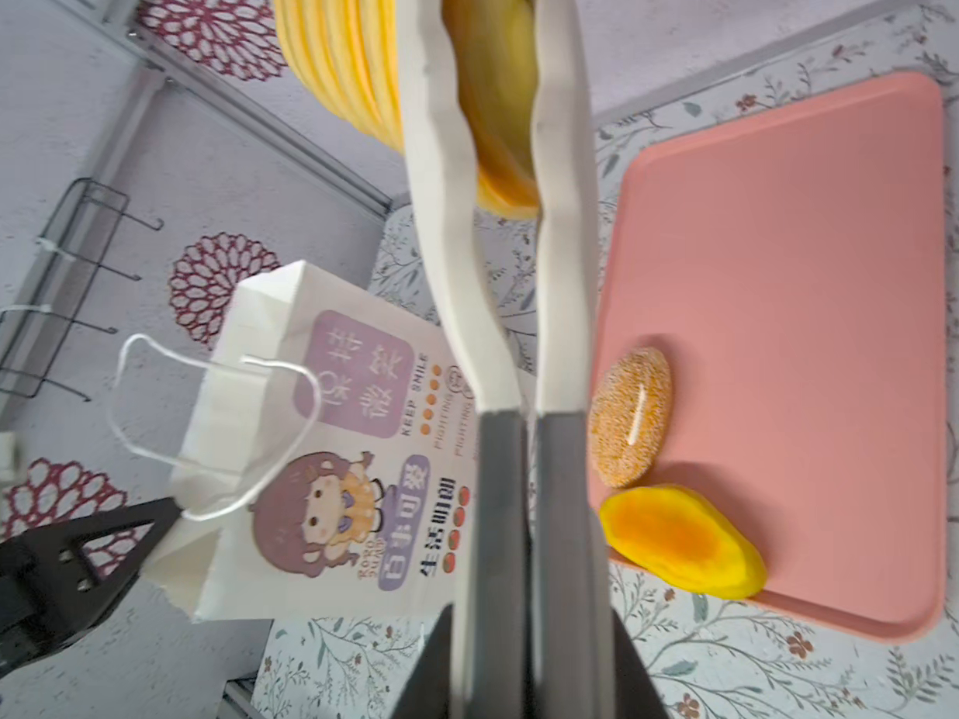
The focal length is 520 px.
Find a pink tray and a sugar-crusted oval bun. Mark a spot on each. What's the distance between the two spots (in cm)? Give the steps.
Pink tray: pixel (777, 259), depth ~ 42.2 cm
Sugar-crusted oval bun: pixel (626, 414), depth ~ 40.9 cm
Difference across the image ~ 17.0 cm
Depth difference = 42.2 - 40.9 = 1.3 cm
Distance = sqrt(difference across the image**2 + depth difference**2) = sqrt(17.0**2 + 1.3**2) = 17.0 cm
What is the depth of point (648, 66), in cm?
59.0
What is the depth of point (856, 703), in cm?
30.5
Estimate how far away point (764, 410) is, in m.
0.390
